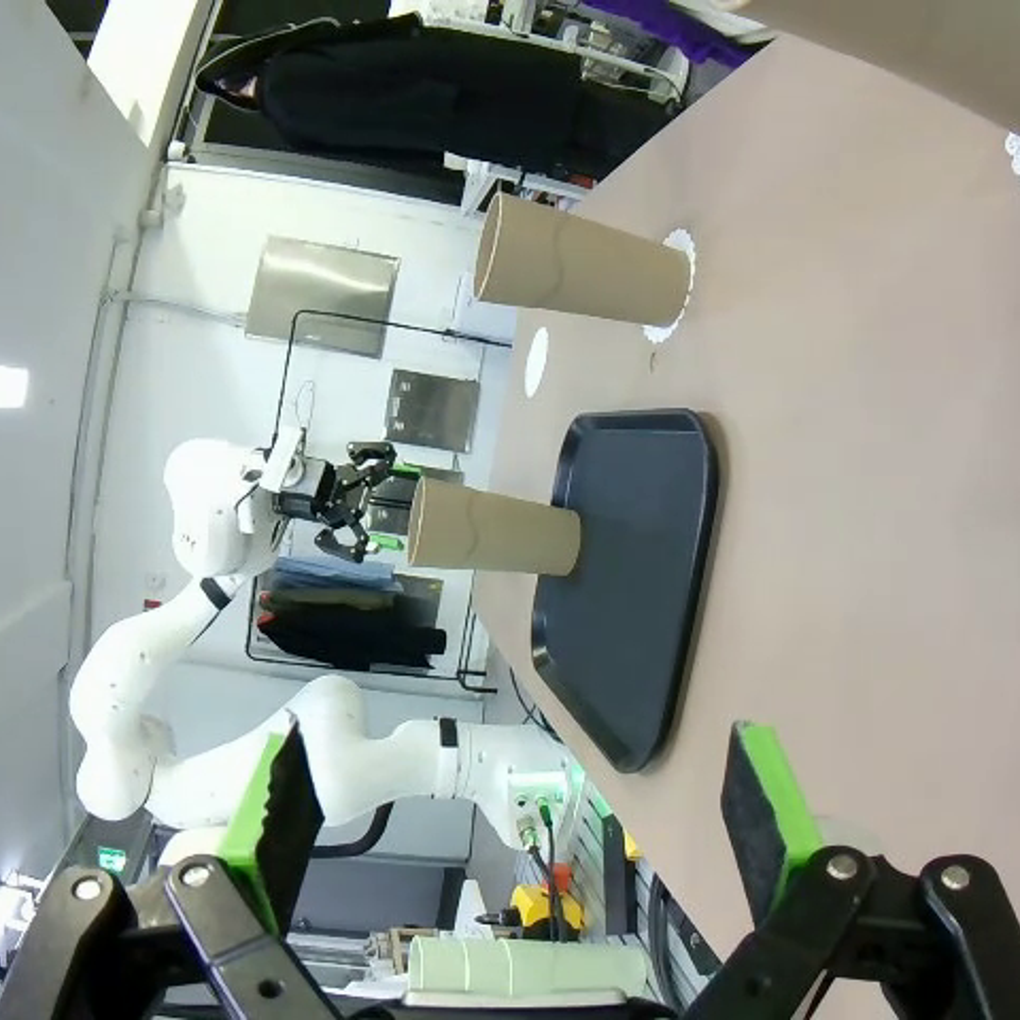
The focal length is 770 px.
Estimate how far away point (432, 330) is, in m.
4.33
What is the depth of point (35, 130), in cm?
239.3
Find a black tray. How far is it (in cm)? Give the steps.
Location: (615, 621)
Opposite edges: (592, 737), (651, 411)
Size in pixels = sqrt((651 - 592)**2 + (737 - 411)**2) = 331 px
Physical size ~ 26.2 cm
Distance = focal length * physical size / size in pixels = 770 * 26.2 / 331 = 60.9 cm
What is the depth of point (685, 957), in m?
0.66
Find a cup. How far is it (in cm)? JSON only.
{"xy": [545, 256], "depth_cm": 53.7}
